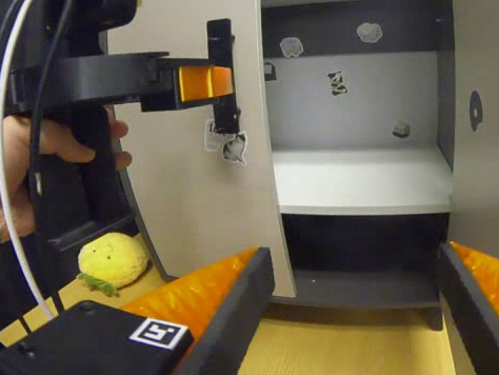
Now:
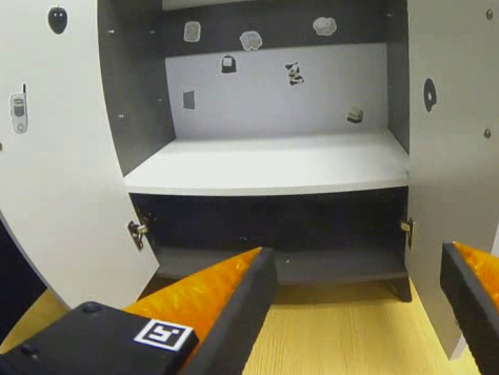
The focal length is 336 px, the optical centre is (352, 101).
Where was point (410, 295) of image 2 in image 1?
[440, 324]
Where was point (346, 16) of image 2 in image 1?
[393, 22]
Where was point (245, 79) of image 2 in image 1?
[286, 88]
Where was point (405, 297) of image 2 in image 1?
[436, 326]
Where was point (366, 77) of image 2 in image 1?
[414, 88]
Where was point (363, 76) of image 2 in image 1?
[411, 87]
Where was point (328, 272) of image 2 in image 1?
[356, 298]
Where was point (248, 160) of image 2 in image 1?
[282, 174]
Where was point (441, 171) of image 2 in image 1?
[487, 195]
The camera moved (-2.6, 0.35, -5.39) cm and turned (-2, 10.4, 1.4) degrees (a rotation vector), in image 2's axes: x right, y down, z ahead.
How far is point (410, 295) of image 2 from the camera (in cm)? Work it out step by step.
Same point in image 1: (440, 324)
Lens distortion: too large to triangulate
Depth ≈ 51.5 cm
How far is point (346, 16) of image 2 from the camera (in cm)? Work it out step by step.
Same point in image 1: (393, 22)
Lens distortion: too large to triangulate
Depth ≈ 67.9 cm
